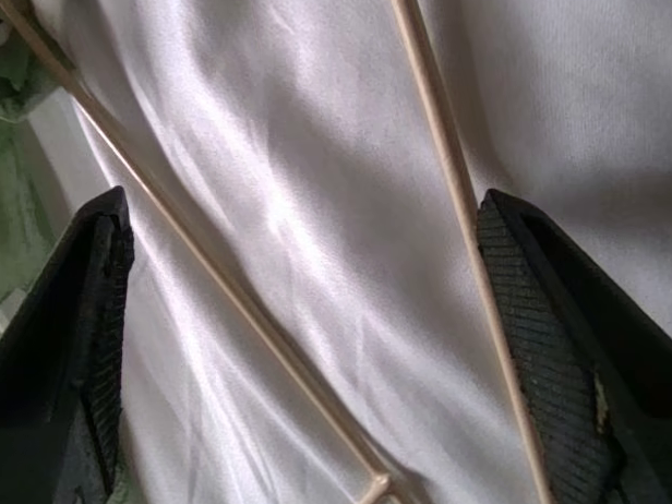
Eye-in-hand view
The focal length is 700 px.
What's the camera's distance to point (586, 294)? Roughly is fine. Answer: 4in.
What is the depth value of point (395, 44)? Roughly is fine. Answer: 5in.
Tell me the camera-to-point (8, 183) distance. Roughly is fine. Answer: 9in.
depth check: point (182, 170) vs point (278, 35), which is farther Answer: Point (182, 170).
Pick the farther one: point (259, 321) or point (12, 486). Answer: Point (259, 321).
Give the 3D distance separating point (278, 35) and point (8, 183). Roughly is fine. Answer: 5in.
